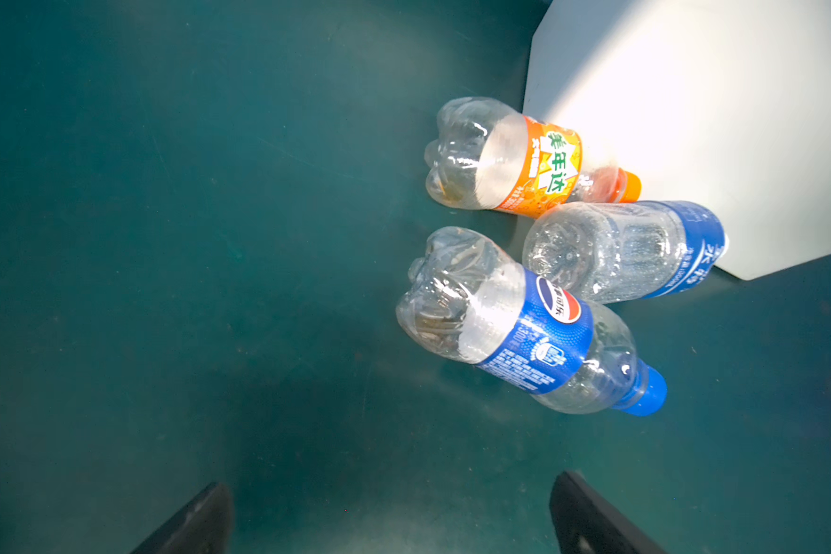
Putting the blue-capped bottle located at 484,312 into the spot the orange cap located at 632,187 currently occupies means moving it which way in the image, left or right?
right
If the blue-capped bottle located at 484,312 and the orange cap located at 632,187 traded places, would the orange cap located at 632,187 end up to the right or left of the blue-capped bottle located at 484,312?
left
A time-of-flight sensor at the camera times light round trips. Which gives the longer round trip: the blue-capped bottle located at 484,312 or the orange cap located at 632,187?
the orange cap
